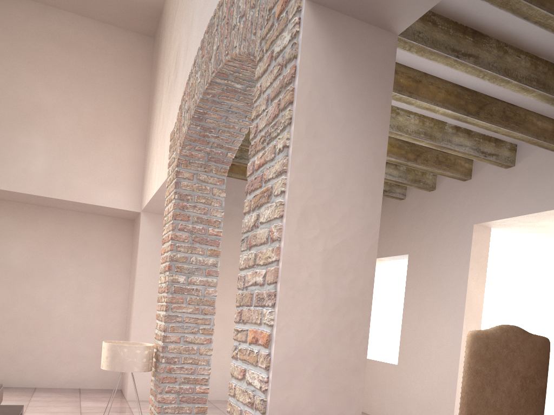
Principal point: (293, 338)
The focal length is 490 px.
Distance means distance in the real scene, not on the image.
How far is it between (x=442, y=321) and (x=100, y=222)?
438cm

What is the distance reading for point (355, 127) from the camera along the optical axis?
1781 millimetres

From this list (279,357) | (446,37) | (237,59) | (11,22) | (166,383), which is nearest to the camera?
(279,357)

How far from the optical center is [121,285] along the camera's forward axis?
642 centimetres

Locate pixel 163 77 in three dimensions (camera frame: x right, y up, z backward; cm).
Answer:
(-127, 254, -477)

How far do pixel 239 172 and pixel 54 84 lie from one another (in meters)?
2.19

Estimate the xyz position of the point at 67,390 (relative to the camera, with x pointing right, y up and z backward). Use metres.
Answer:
(-2.81, -0.65, -6.11)

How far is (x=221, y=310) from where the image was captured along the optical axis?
6.30 metres

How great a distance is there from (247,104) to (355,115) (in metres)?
1.56

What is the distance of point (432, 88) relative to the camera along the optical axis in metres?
3.37

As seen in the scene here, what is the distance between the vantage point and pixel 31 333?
604cm

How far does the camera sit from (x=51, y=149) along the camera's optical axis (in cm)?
538

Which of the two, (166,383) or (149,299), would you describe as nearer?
(166,383)

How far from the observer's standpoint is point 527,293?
7.72m

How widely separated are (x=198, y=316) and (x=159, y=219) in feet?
8.19

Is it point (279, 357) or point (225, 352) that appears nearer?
point (279, 357)

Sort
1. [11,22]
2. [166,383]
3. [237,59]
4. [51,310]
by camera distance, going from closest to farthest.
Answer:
[237,59] < [166,383] < [11,22] < [51,310]

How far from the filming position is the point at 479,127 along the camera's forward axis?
12.1ft

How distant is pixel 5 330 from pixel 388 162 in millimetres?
4865

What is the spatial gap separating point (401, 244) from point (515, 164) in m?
1.71

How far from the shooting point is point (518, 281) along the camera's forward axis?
7.89 m

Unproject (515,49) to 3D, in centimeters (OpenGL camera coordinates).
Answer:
(133, 174, -295)
